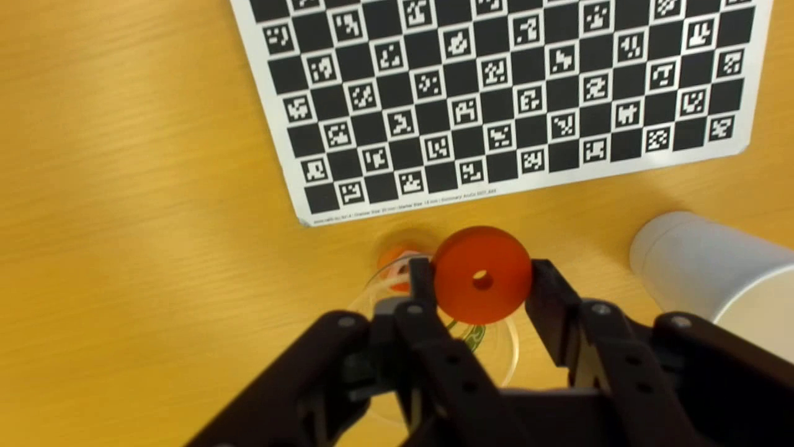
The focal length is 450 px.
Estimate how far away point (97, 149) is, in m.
0.295
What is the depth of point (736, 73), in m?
0.275
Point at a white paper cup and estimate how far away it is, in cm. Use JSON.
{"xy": [715, 274], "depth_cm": 24.3}
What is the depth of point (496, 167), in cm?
29.7
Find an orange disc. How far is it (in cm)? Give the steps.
Position in the image: (481, 259)
Endpoints: (478, 226), (487, 323)
Apparent span = sqrt((487 - 478)^2 + (323 - 226)^2) = 97 px
True span: about 3.6 cm
Depth = focal length * true span / apparent span = 450 * 3.6 / 97 = 16.7 cm
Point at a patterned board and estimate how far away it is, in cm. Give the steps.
Position in the image: (442, 101)
Endpoints: (265, 112), (753, 112)
Apparent span = 753 - 265 = 488 px
True span: about 30.4 cm
Depth = focal length * true span / apparent span = 450 * 30.4 / 488 = 28.0 cm
